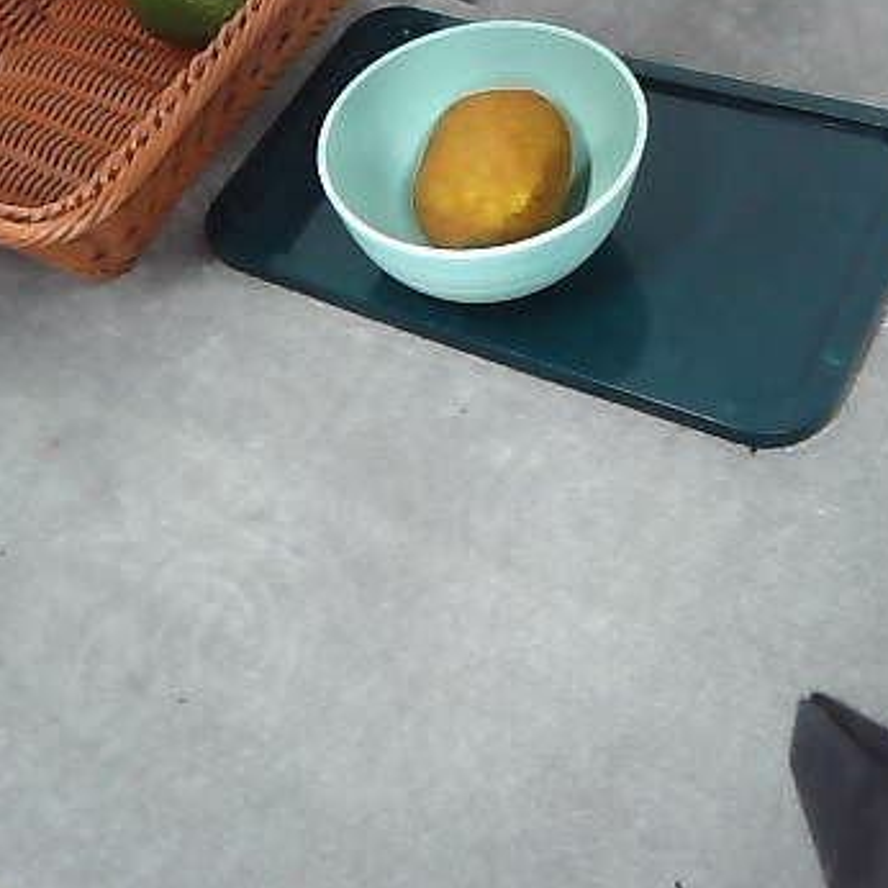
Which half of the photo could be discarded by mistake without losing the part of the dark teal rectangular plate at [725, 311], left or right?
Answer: left
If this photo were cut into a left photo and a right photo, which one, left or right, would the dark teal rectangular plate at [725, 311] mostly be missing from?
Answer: left
